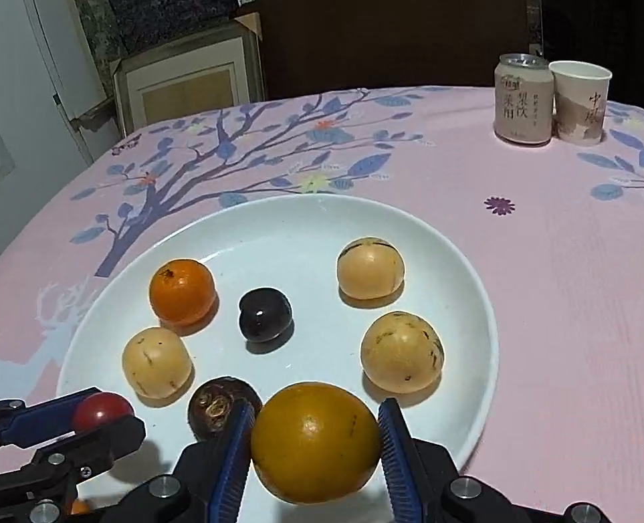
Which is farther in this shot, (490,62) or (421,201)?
(490,62)

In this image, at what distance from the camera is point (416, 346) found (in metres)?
0.180

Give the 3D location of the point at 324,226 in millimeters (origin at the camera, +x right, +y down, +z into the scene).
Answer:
(1, -26, 301)

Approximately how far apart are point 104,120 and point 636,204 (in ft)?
5.711

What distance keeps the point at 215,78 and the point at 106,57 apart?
0.579 meters

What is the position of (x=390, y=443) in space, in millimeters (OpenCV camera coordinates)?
(18, 46, 96)

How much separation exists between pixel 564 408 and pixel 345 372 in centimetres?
12.4

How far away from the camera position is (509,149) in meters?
0.391

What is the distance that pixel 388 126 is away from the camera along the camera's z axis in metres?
0.464

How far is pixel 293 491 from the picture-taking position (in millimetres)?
96

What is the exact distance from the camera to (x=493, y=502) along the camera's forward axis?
6.4 centimetres

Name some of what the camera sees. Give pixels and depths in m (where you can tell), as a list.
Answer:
- orange fruit (316, 443): 0.097 m
- white plate (449, 279): 0.233 m
- dark plum (266, 316): 0.231 m
- orange mandarin (182, 292): 0.247 m
- dark brown fruit (221, 400)
- red fruit (101, 409): 0.164 m

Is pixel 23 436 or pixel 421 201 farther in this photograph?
pixel 421 201

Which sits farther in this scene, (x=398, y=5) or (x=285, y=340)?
(x=398, y=5)

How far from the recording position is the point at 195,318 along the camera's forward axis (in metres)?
0.255

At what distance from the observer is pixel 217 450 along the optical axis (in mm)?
86

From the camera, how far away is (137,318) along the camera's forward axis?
0.273m

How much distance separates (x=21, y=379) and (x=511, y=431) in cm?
35.8
